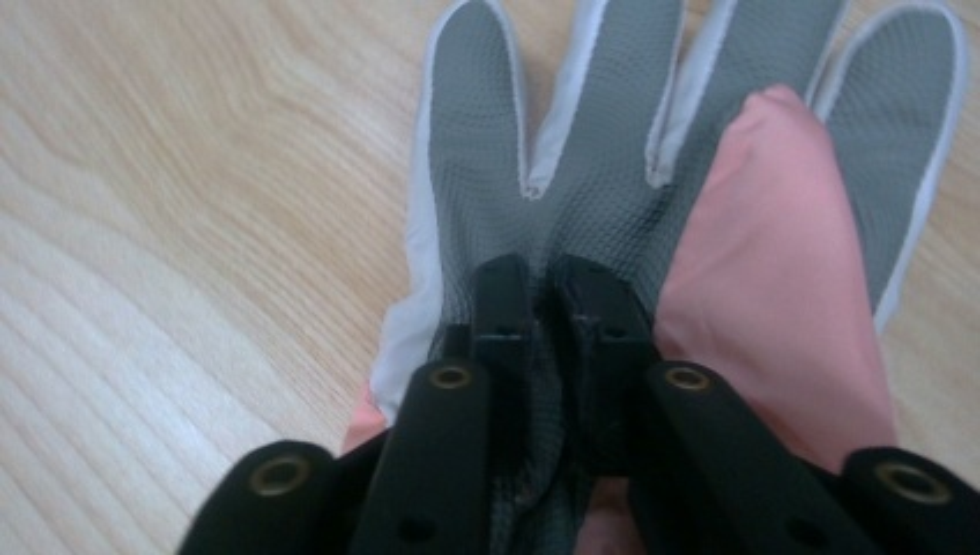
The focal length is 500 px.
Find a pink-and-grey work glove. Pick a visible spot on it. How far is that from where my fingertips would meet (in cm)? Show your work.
Where the fingertips would meet: at (528, 315), depth ≈ 11.2 cm
Pink-and-grey work glove: at (729, 176), depth ≈ 10.1 cm
Forward = object depth - fingertip depth = 10.1 - 11.2 = -1.1 cm
Right of the fingertips ≈ 4.0 cm
Down from the fingertips ≈ -2.9 cm
Distance = √(forward² + right² + down²) = √((-1.1)² + 4.0² + (-2.9)²) = 5.1 cm
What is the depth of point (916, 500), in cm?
5.3
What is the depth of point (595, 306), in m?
0.084
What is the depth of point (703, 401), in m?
0.066
